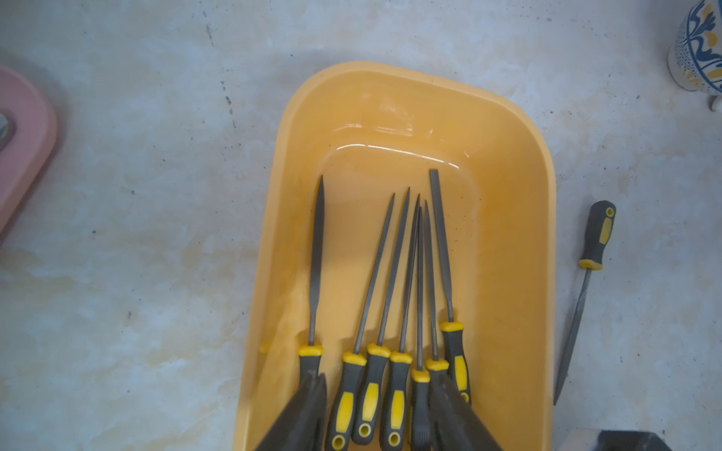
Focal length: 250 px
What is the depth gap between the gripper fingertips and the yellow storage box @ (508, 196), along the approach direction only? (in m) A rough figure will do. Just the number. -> 0.11
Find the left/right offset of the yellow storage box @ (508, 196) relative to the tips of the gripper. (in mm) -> right by 100
